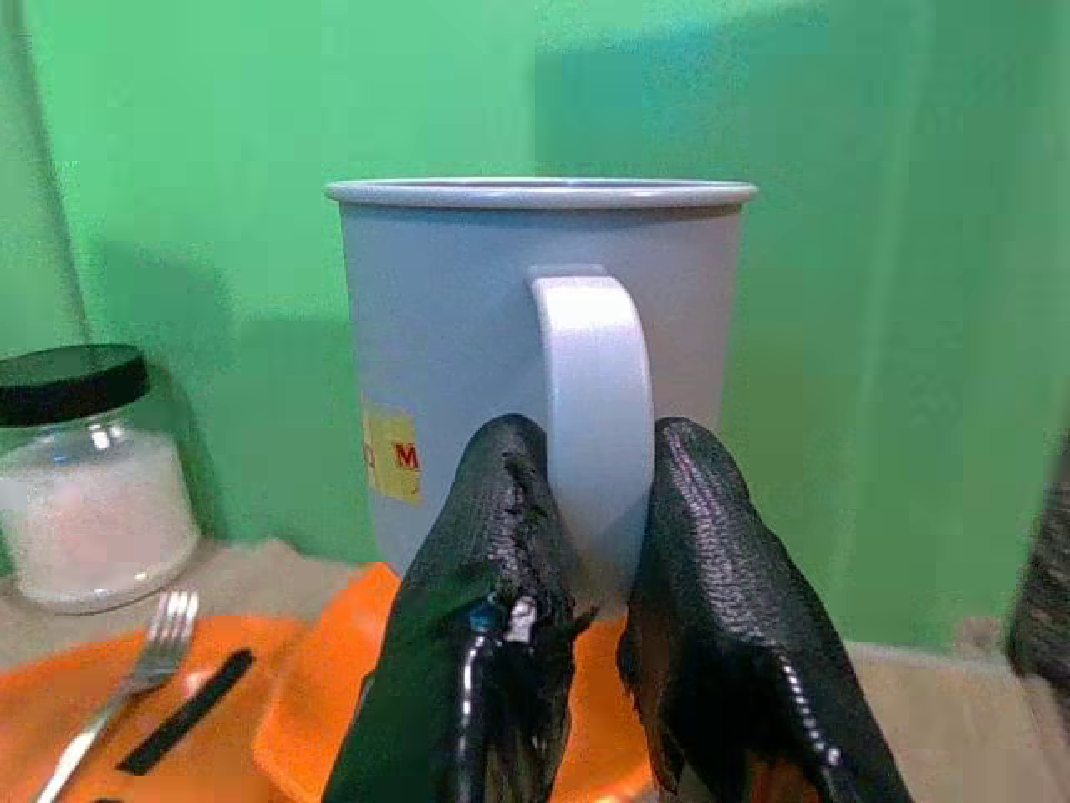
### From the middle of the image, which direction, right or left, should a sideways sweep go so that it meets the orange bowl at (313, 698) on its way to the border?
(A) left (B) right
A

### Suppose the image is mirrored so that its left and right trade places. Is the orange bowl at (313, 698) then on the left or right side?
(A) right (B) left
A

